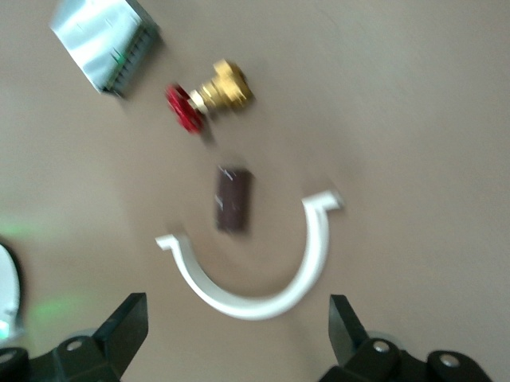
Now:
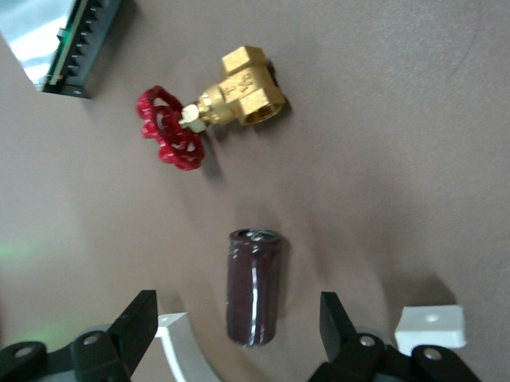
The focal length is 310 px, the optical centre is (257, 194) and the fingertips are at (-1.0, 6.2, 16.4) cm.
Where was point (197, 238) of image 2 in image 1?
[196, 180]
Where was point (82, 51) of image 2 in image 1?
[126, 67]
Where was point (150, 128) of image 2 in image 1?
[173, 105]
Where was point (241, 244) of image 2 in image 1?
[223, 170]
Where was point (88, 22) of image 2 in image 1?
[133, 49]
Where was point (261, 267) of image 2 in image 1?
[235, 182]
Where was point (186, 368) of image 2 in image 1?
[189, 267]
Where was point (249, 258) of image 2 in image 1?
[228, 177]
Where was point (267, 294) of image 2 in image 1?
[239, 199]
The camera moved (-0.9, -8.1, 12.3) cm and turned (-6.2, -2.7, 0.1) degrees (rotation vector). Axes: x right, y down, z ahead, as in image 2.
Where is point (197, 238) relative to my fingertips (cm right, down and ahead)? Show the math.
Same point in image 1: (196, 180)
Lens distortion: small
With the camera's turn undone = (196, 180) rotated by (6.2, 2.7, -0.1) degrees = (210, 146)
Shift in y = 146 - 238 = -92 px
Pixels from centre = 146 - 194 = -48 px
Depth = (focal length * move down - pixels from centre * move ahead) / shift = (310 * (-8.1) - (-48) * 12.3) / (-92) = (-2511 - (-590.4)) / (-92) = -1920.6 / (-92) = 20.9 cm
Right of the camera = (x - centre x) * depth / focal length = (197 - 257) * 20.9 / 310 = -4.0 cm
Down from the camera = (y - centre y) * depth / focal length = (238 - 194) * 20.9 / 310 = 3.0 cm
From the fingertips = (right, down, depth) - fingertips = (-4.0, 3.0, 20.9) - (-1.0, 6.2, 16.4) = (-3.0, -3.2, 4.5) cm
Between the fingers? no
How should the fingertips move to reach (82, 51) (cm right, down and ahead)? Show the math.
Same point in image 1: (126, 67)
Lens distortion: small
With the camera's turn undone = (126, 67) rotated by (6.2, 2.7, -0.1) degrees = (136, 29)
Shift in x = 136 - 82 = 54 px
Pixels from centre = 136 - 257 = -121 px
Depth = (focal length * move right - pixels from centre * move ahead) / shift = (310 * (-0.9) - (-121) * 12.3) / 54 = (-279 - (-1488.3)) / 54 = 1209.3 / 54 = 22.4 cm
Right of the camera ≈ -12.8 cm
Down from the camera ≈ -10.5 cm
From the fingertips = (right, down, depth) - fingertips = (-12.8, -10.5, 22.4) - (-1.0, 6.2, 16.4) = (-11.8, -16.7, 6.0) cm
Between the fingers? no
